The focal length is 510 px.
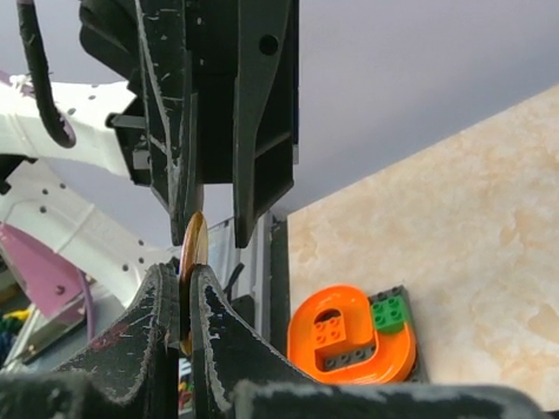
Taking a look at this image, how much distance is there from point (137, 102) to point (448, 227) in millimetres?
388

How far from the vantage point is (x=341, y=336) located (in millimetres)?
525

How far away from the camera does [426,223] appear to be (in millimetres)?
626

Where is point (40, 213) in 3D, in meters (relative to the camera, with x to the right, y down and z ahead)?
(-0.240, 0.004, 0.482)

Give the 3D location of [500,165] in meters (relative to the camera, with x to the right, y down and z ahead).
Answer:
(0.251, -0.051, 0.631)

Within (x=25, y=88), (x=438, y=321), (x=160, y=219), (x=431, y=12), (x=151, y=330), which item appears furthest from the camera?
(x=160, y=219)

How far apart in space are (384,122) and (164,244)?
0.426 metres

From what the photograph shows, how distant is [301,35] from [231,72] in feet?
1.669

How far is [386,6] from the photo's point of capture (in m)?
0.679

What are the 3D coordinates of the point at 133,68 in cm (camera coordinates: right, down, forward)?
(-9.5, -9.2, 32.0)

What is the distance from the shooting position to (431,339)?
508mm

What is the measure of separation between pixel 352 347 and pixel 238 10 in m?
0.391

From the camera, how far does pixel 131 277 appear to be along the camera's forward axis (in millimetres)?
519

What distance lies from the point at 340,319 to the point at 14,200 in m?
0.352

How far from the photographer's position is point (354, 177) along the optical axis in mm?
829

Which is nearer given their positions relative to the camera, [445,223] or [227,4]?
[227,4]

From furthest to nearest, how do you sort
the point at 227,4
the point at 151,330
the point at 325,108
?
the point at 325,108
the point at 227,4
the point at 151,330

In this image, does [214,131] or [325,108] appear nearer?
[214,131]

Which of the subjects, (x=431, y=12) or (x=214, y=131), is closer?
(x=214, y=131)

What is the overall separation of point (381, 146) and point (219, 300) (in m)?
0.717

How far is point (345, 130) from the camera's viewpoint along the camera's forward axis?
780 mm

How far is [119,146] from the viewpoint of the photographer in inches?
13.97

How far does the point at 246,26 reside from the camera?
198mm
